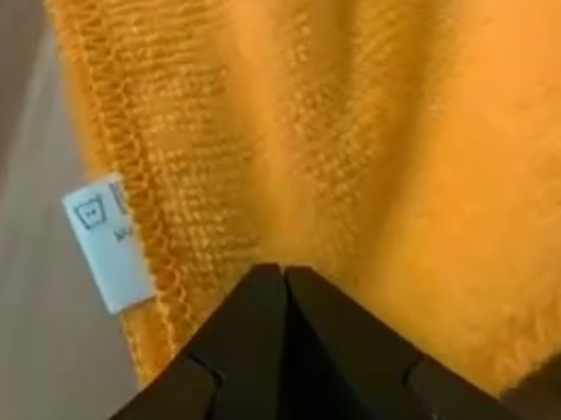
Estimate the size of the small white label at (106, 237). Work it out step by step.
Real size ≈ 2.1 cm
Edge pixels: (88, 184), (130, 307)
Size in pixels = √((130 − 88)² + (307 − 184)²) = 130 px
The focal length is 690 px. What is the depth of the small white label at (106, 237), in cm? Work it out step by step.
Depth = focal length × real size / size in pixels = 690 × 2.1 / 130 = 11.1 cm
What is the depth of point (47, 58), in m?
0.12
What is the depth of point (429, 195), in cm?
11.1
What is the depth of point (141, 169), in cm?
11.0
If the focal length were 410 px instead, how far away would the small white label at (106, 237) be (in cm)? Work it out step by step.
Depth = focal length × real size / size in pixels = 410 × 2.1 / 130 = 6.6 cm
